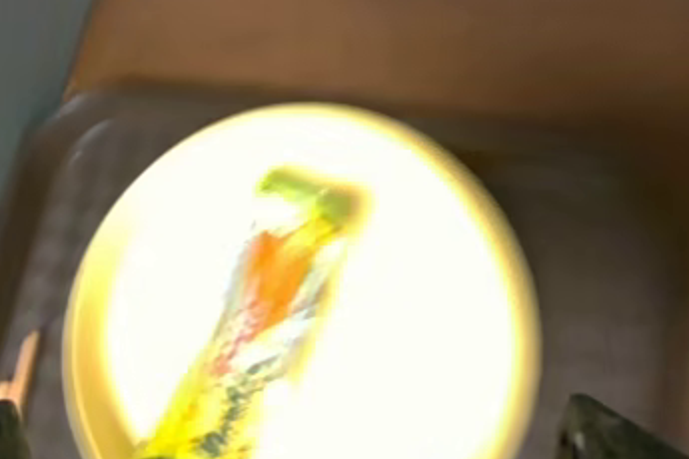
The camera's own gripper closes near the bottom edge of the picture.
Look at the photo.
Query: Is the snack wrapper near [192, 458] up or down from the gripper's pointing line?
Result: down
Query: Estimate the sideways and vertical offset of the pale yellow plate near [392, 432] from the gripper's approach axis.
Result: 1.7 inches to the right, 4.3 inches down
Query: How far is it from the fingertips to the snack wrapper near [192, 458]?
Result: 7.2 inches
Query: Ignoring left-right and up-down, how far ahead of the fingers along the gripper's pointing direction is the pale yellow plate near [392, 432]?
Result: 4.8 inches
